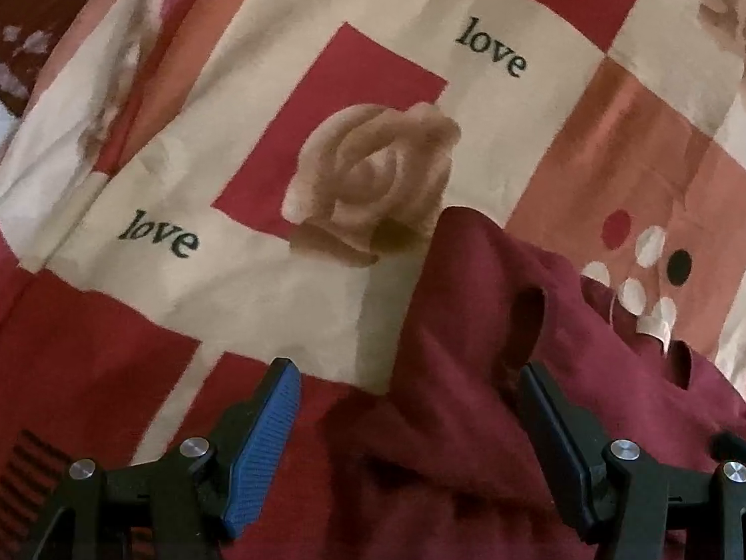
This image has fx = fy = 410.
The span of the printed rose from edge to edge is 10.3 centimetres.
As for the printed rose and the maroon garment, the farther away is the printed rose.
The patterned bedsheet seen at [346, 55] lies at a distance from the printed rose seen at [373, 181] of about 9.1 centimetres.
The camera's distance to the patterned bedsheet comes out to 25.0 centimetres.
